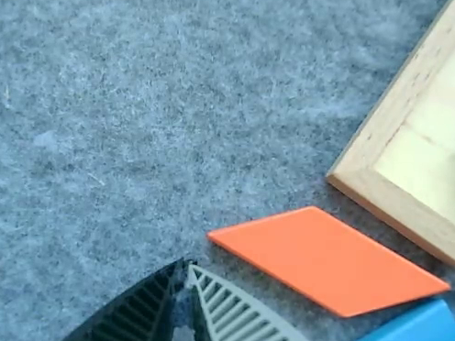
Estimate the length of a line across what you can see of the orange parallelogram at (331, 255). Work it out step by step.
True size: about 2.5 cm
Edge pixels: (308, 296), (349, 226)
Apparent size = sqrt((349 - 308)^2 + (296 - 226)^2) = 81 px
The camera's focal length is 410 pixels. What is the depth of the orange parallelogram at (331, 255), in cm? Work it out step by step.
Depth = focal length * true size / apparent size = 410 * 2.5 / 81 = 12.7 cm
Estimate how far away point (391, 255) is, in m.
0.12
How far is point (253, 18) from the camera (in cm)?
13.9
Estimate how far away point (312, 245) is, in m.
0.12
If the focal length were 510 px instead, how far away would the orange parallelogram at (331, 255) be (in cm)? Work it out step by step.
Depth = focal length * true size / apparent size = 510 * 2.5 / 81 = 15.7 cm
